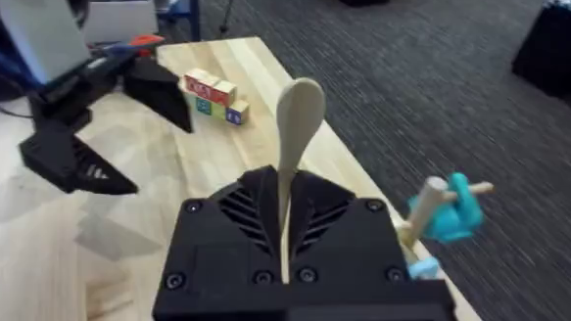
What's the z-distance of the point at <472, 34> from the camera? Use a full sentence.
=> The picture puts the point at <472, 34> at a depth of 10.7 ft.
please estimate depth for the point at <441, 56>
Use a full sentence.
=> The range from the camera to the point at <441, 56> is 9.5 ft.
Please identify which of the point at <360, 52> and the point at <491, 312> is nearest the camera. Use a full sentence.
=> Checking the point at <360, 52> against the point at <491, 312>, the one with less depth is the point at <491, 312>.
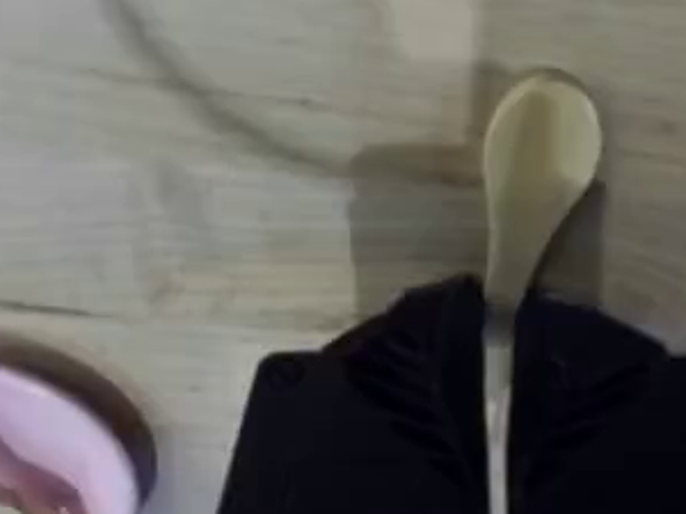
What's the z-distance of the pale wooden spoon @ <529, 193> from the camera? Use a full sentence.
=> The picture puts the pale wooden spoon @ <529, 193> at a depth of 0.6 ft.
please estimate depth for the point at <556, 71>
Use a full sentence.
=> The range from the camera to the point at <556, 71> is 0.6 ft.
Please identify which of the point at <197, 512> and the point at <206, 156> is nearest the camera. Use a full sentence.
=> Checking the point at <197, 512> against the point at <206, 156>, the one with less depth is the point at <206, 156>.
